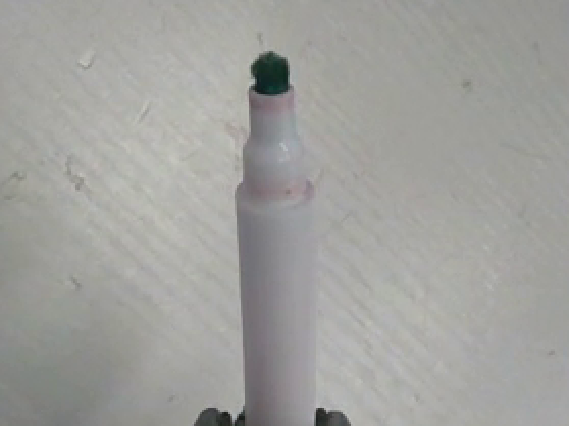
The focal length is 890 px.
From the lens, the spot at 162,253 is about 8.2 inches away.
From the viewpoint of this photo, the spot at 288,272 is 4.2 inches away.
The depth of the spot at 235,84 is 8.5 inches.
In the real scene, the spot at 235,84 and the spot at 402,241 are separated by 2.3 inches, point to point.
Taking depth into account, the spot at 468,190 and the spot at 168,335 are 3.4 inches apart.
